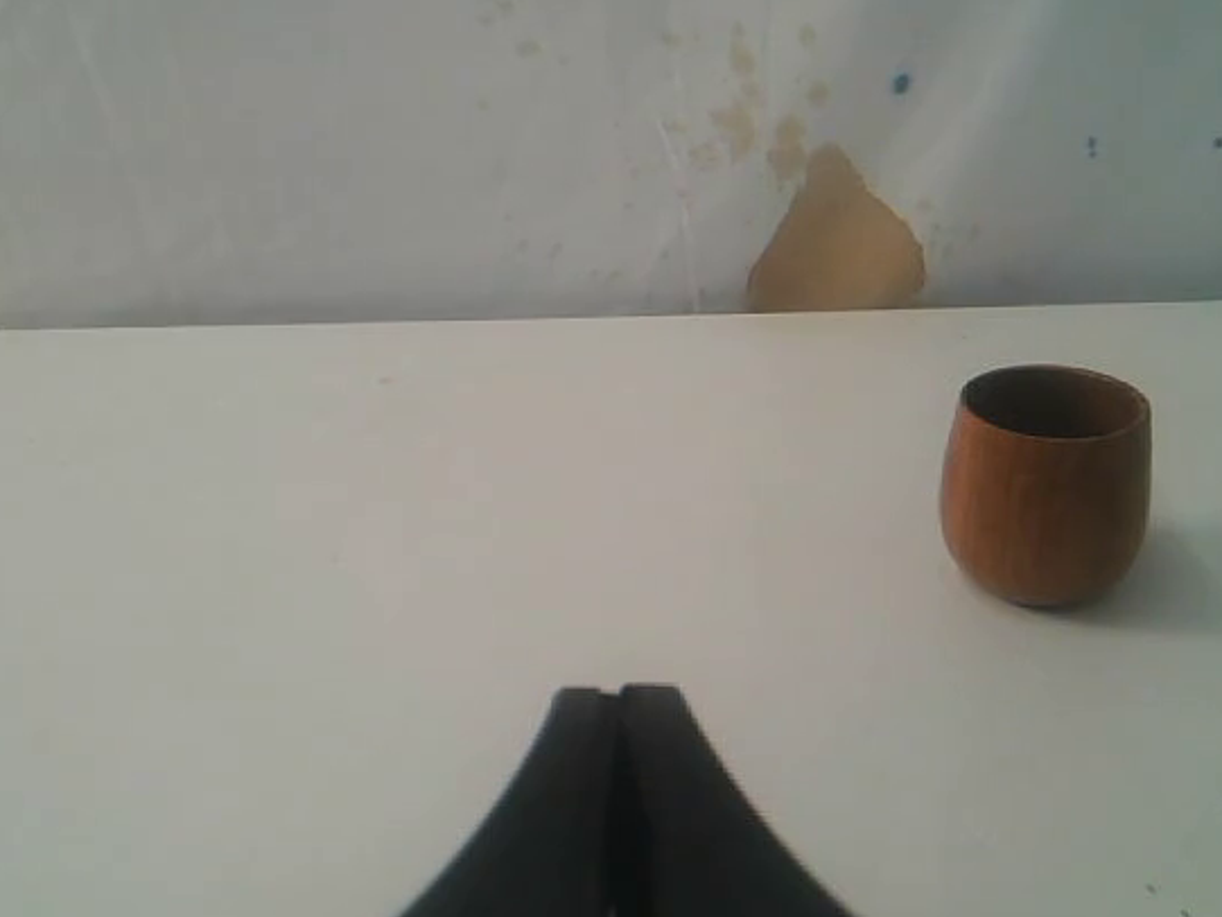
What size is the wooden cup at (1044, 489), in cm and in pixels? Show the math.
Real size ≈ 9.2 cm
Edges: (1040, 606), (1050, 367)
Apparent size = sqrt((1050 - 1040)^2 + (606 - 367)^2) = 239 px
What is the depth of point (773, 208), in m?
0.691
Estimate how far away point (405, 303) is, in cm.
76.0
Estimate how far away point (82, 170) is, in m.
0.746
